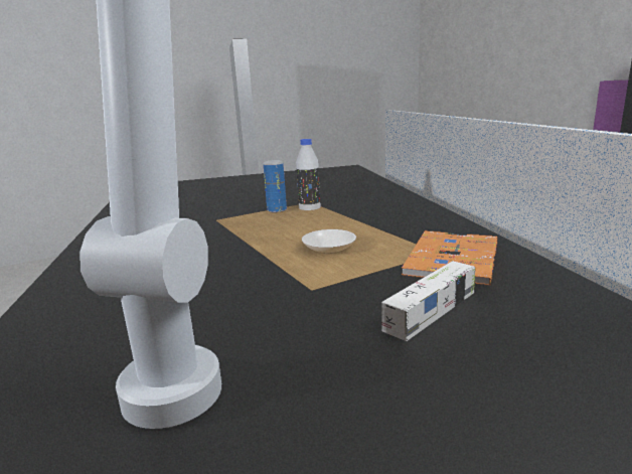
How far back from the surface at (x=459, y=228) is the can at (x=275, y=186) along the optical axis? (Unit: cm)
17.6cm.
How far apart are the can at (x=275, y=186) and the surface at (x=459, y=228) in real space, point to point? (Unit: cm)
47.1cm.
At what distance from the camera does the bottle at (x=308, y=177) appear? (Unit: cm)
117.1cm.
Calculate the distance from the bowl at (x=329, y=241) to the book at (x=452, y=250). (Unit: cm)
25.0cm.
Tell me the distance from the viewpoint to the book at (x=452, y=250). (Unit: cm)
83.0cm.
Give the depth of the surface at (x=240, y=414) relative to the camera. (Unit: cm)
45.8cm.
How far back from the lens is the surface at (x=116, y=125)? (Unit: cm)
39.2cm.
